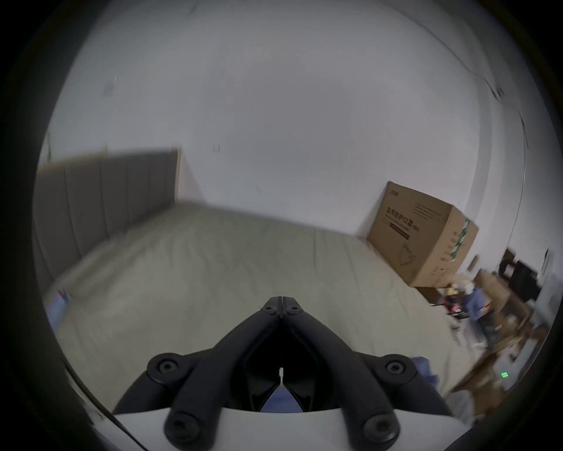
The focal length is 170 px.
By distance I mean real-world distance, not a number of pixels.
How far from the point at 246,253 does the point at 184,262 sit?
256mm

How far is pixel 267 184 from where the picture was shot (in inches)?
42.69

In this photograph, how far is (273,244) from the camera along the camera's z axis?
79.9 cm

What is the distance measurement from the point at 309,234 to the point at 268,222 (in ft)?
0.874

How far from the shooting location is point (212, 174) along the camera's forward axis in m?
1.036

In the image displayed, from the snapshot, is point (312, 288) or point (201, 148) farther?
point (201, 148)

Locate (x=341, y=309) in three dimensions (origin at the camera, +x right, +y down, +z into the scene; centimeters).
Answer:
(20.8, 28.8, 50.4)

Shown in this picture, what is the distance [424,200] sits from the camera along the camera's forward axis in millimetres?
731

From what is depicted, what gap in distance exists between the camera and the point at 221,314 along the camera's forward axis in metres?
0.386

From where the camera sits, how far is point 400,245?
87.7cm

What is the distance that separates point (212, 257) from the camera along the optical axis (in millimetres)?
591

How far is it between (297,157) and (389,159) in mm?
710

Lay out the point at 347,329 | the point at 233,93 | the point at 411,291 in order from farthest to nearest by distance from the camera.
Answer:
the point at 233,93 > the point at 411,291 > the point at 347,329

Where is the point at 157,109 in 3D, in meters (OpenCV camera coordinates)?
(-0.909, -0.852, 0.797)

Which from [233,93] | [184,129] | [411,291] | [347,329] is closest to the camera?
[347,329]

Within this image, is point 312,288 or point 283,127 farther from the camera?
point 283,127

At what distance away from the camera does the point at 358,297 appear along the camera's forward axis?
22.59 inches

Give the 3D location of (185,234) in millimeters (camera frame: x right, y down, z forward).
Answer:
(-440, 39, 683)

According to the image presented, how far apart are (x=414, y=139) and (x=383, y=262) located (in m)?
1.023

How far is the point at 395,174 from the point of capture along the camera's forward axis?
42.21 inches

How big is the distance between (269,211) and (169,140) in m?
0.908

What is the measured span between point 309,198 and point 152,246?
967 mm

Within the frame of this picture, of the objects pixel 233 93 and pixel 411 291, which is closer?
pixel 411 291
